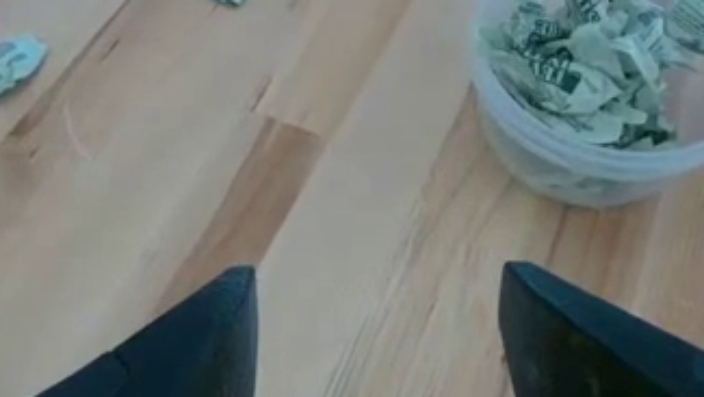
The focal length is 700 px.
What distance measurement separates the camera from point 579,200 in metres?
0.27

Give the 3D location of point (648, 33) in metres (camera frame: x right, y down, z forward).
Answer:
(0.102, -0.057, 0.244)

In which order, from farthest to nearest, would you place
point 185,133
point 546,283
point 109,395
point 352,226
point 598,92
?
point 185,133
point 352,226
point 598,92
point 546,283
point 109,395

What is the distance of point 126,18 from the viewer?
13.22 inches

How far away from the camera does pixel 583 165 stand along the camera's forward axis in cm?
23.4

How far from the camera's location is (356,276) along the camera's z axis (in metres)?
0.26

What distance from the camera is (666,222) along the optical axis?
0.909 ft

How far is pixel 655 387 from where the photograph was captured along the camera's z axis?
0.225ft

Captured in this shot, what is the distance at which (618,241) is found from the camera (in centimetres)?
27.2

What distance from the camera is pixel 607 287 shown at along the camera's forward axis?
0.862 feet

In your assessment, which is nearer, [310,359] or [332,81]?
[310,359]

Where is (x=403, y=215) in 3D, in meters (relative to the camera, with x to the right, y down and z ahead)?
(0.020, 0.007, 0.278)

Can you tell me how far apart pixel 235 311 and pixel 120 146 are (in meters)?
0.23

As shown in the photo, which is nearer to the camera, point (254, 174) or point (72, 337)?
point (72, 337)

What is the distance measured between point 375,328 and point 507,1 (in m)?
0.13

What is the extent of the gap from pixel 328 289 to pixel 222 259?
0.04 metres

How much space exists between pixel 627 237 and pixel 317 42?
159mm
